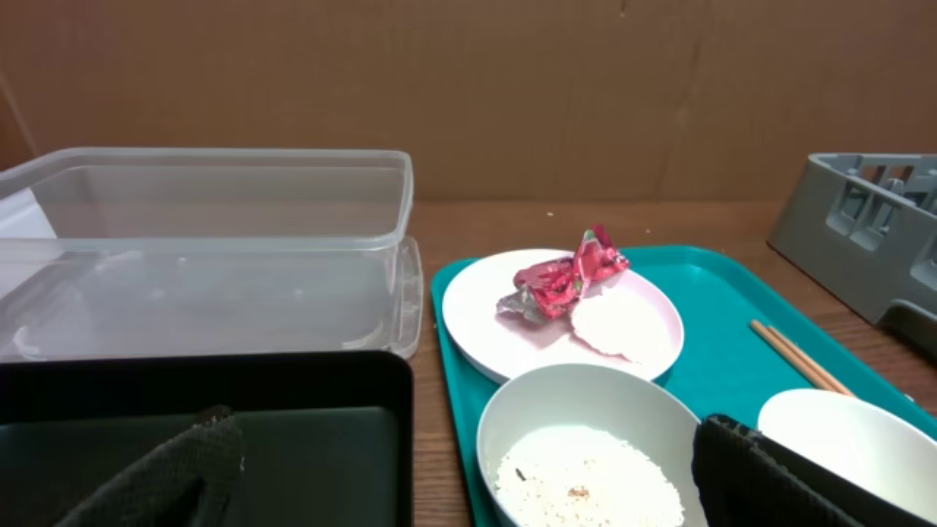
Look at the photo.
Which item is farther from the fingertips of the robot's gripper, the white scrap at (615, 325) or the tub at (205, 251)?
The white scrap.

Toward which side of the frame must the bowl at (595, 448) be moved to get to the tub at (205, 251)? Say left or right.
Left.

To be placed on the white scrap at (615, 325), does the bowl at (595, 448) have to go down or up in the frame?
Up.

